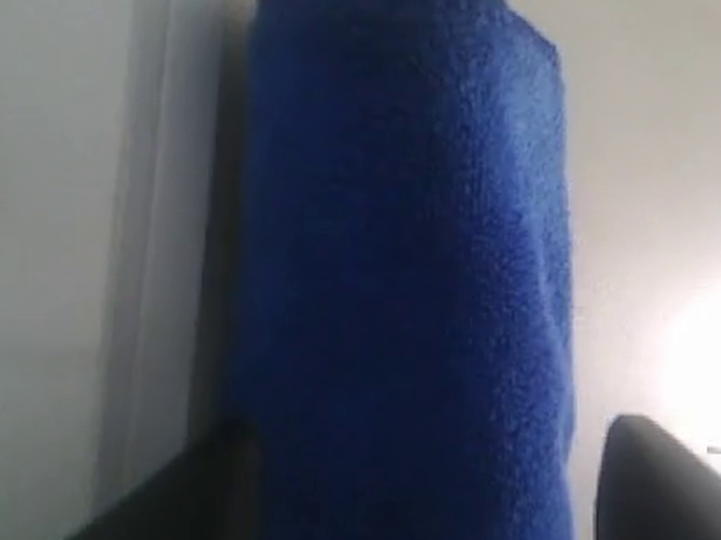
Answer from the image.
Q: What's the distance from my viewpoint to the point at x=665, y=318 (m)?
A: About 0.244 metres.
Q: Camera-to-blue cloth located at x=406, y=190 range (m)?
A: About 0.127 metres.
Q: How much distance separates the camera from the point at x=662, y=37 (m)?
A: About 0.241 metres.
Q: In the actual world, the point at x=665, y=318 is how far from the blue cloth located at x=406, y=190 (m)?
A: About 0.145 metres.
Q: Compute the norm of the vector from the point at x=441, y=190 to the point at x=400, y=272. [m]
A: About 0.014 metres.
